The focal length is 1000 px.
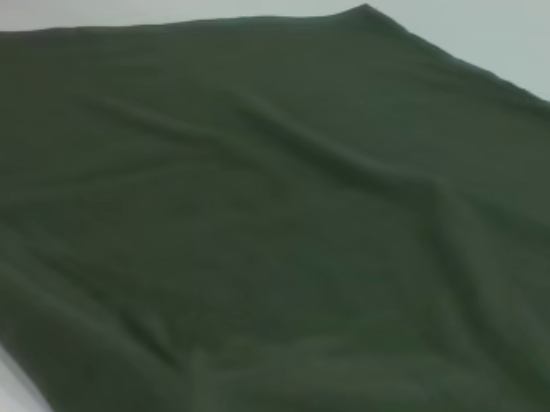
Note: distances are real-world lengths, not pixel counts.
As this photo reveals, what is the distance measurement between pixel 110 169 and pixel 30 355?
181mm

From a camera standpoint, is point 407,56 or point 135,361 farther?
point 407,56

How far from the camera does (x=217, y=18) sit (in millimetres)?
833

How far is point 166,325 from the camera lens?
1.333ft

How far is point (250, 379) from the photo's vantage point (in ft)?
1.228

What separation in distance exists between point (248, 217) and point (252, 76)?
227mm

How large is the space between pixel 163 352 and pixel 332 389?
0.068 m

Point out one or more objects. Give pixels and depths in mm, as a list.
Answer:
- shirt (283, 288): 444 mm

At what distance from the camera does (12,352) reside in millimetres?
381

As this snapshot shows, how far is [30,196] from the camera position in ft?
1.653

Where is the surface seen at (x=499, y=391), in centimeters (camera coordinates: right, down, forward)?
(8.8, 7.2, 38.3)

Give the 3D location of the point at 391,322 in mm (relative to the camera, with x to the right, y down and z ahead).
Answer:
(50, 50, 425)

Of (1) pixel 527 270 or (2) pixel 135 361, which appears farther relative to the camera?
(1) pixel 527 270

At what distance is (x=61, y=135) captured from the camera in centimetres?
57.9

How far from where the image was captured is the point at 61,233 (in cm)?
47.1

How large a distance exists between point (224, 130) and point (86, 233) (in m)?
0.161

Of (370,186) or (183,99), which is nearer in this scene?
(370,186)

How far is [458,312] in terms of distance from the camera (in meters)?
0.437
